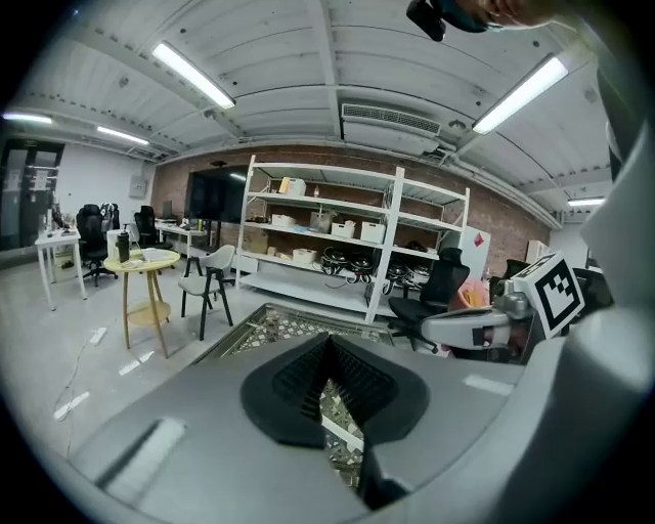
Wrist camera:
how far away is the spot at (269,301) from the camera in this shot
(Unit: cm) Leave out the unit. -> 205.0
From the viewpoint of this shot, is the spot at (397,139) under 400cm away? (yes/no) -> yes
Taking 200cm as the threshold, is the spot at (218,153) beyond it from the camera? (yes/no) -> yes
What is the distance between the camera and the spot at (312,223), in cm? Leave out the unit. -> 184.5
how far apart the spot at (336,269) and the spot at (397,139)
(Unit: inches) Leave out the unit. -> 80.6
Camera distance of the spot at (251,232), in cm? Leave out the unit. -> 265.5
